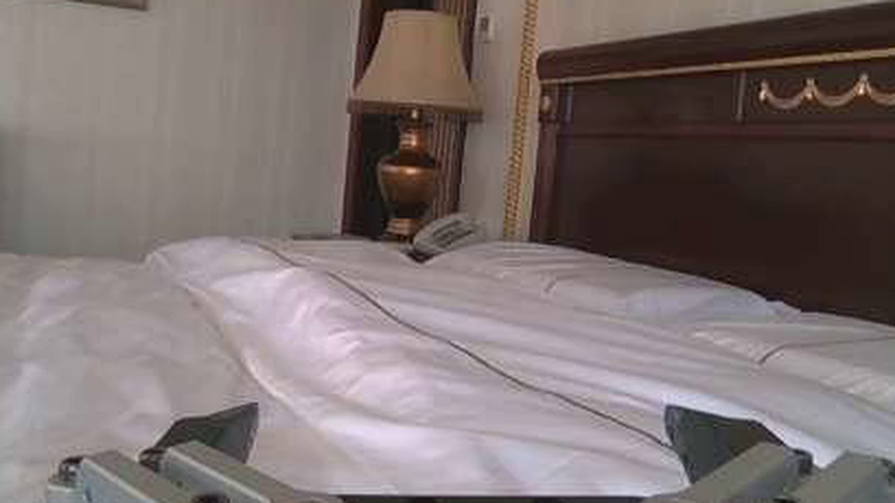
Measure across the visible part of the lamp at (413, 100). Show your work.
True size ≈ 56.0 cm
Endpoints: (390, 11), (436, 189)
Size in the image = √((436 - 390)² + (189 - 11)²) = 184 px
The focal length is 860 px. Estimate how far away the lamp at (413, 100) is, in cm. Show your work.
Distance = focal length · true size / size in the image = 860 · 56.0 / 184 = 261.7 cm
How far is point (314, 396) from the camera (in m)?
0.791
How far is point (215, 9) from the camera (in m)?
3.609
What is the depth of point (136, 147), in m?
3.538
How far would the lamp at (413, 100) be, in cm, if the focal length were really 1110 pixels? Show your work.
Distance = focal length · true size / size in the image = 1110 · 56.0 / 184 = 337.8 cm
